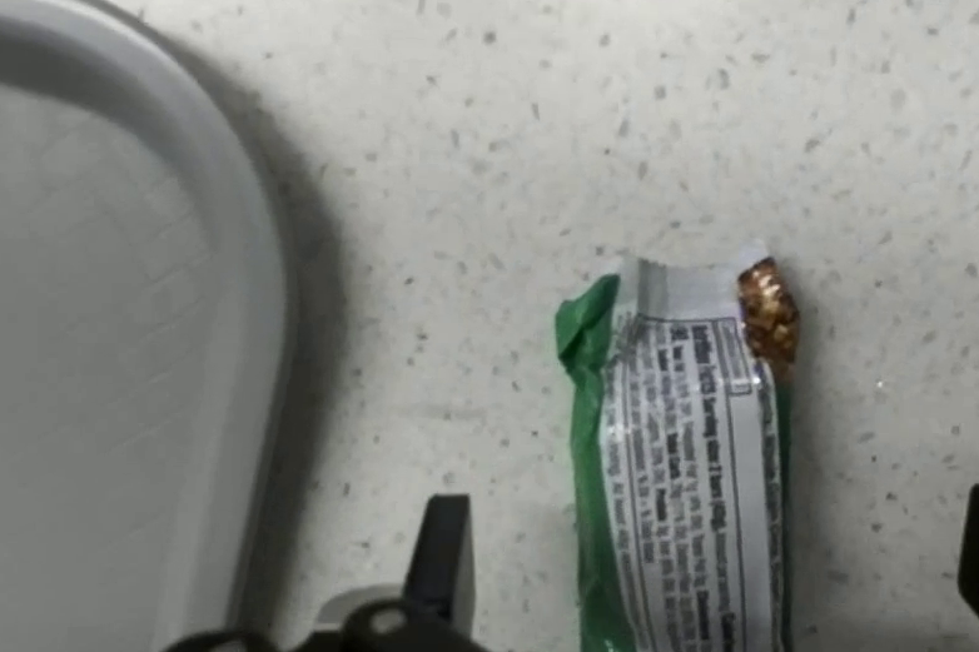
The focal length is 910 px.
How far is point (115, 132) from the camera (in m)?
0.184
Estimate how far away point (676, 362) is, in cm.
17.2
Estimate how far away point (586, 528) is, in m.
0.177
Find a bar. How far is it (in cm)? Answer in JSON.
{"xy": [681, 483], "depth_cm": 16.7}
